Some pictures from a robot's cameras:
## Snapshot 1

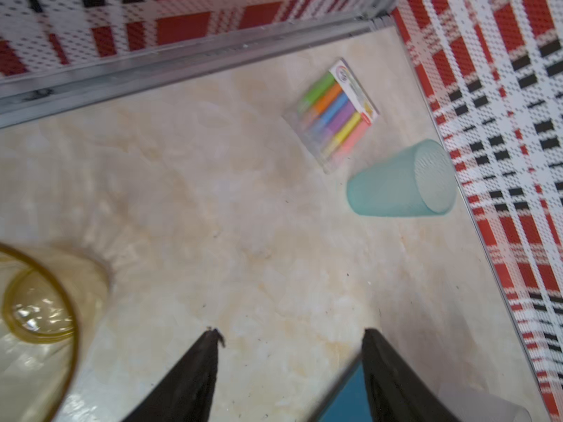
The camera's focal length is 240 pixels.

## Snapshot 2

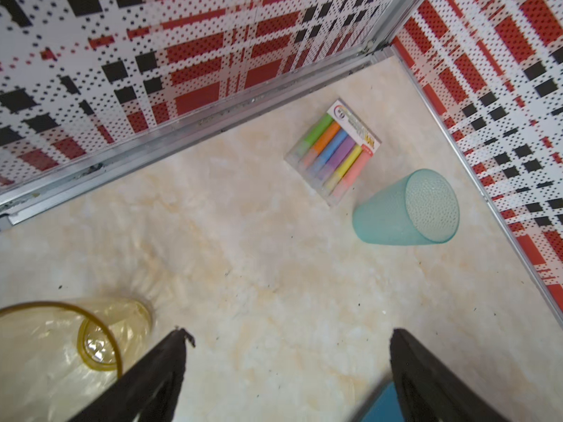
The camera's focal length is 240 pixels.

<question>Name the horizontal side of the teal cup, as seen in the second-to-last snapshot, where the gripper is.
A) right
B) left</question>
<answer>B) left</answer>
